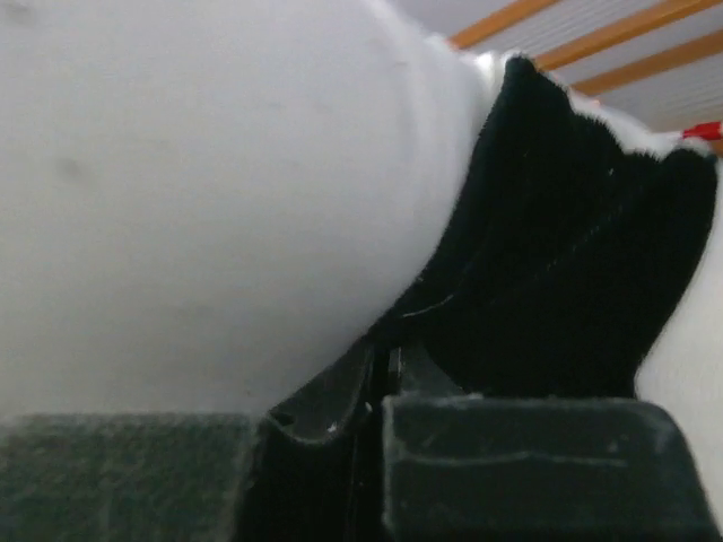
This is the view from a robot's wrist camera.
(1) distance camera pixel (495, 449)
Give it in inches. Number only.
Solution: 1.3
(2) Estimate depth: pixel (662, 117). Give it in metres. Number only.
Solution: 0.472
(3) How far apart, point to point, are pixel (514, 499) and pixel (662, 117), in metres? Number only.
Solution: 0.562
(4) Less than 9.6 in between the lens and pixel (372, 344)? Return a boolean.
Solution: true
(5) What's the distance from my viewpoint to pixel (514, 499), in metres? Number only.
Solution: 0.030
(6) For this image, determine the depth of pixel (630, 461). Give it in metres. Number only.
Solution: 0.031
